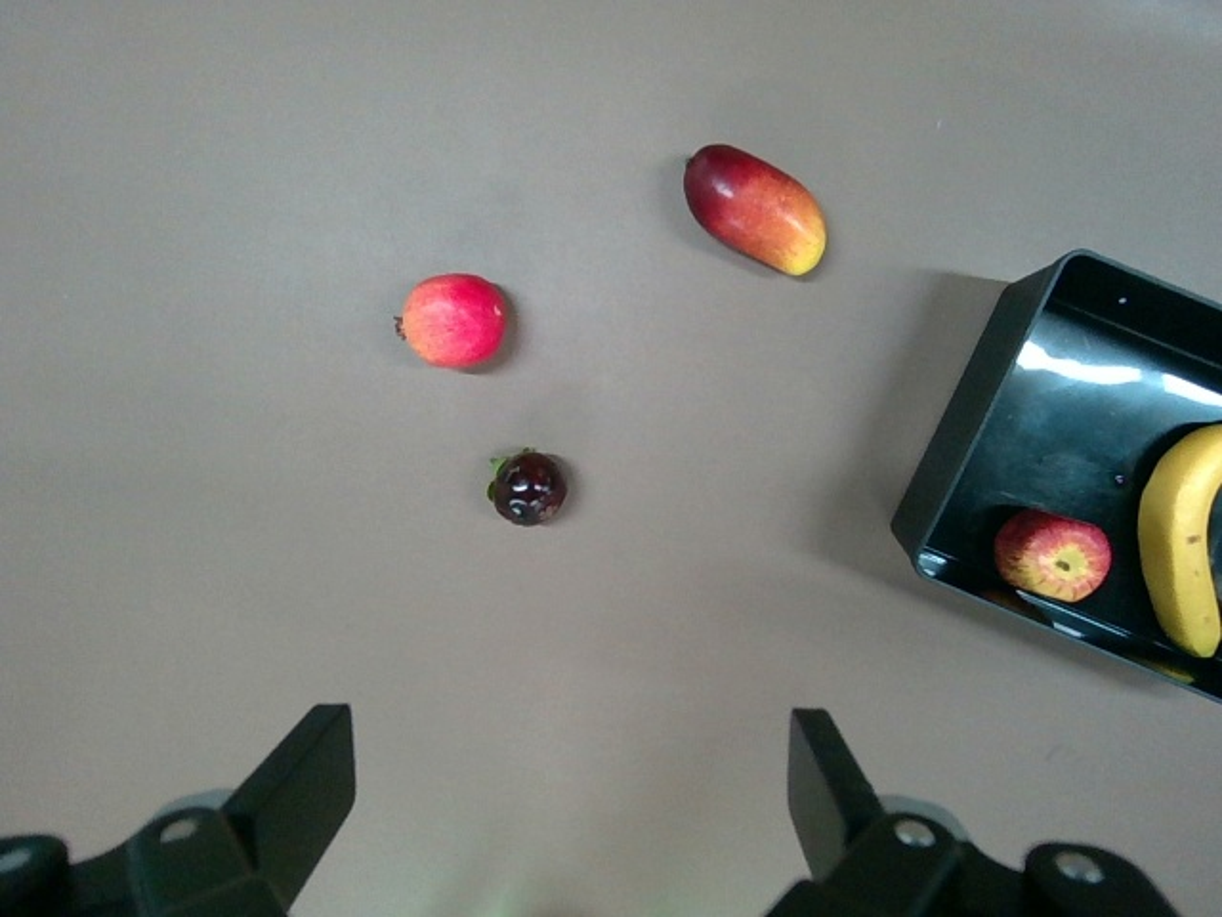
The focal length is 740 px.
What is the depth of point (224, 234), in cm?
62.8
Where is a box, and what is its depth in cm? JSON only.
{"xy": [967, 438], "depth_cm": 52.4}
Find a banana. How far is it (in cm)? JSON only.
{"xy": [1182, 537], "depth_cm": 55.0}
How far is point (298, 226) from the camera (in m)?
0.62
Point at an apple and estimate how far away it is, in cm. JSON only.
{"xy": [1054, 558], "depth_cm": 54.0}
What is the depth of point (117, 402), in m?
0.66
